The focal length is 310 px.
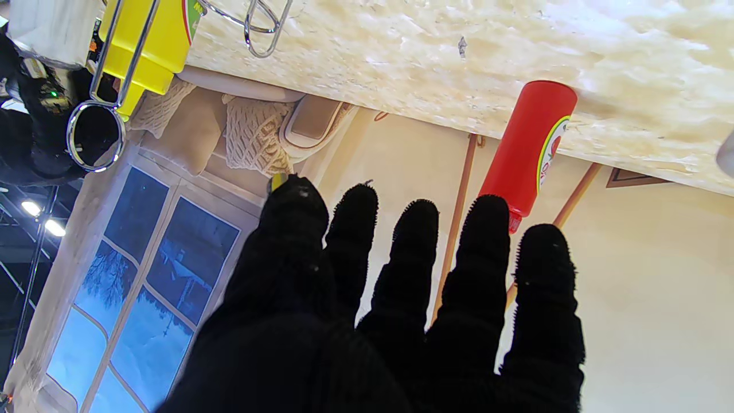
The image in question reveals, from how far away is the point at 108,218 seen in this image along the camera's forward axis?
771mm

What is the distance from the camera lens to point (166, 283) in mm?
650

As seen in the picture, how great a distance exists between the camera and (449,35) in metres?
0.26

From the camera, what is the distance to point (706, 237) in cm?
36.0

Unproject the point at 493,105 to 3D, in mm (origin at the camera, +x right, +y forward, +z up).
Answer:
(145, 351, 119)

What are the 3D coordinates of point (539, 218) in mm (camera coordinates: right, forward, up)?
(254, 453, -9)

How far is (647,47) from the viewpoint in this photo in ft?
0.61

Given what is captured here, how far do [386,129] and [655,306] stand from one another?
17.82 inches

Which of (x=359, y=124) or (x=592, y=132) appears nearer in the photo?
(x=592, y=132)

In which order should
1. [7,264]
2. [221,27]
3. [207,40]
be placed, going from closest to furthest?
[221,27]
[207,40]
[7,264]

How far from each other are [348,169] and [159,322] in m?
0.50

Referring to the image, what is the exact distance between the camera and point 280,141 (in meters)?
0.64

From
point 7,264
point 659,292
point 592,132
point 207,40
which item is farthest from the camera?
point 7,264

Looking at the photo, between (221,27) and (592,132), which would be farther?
(221,27)

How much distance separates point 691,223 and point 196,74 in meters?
0.97

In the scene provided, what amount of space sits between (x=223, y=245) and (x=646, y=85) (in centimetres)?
64.6

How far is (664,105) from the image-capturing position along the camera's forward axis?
231 mm

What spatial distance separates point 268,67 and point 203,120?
27.8cm

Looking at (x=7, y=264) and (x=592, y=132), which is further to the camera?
(x=7, y=264)

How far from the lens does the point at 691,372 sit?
1.124 ft

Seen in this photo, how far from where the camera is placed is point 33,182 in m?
0.23

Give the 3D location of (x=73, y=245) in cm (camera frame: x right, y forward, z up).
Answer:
(-75.8, 80.8, -8.9)

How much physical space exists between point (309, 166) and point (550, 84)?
43.9 cm
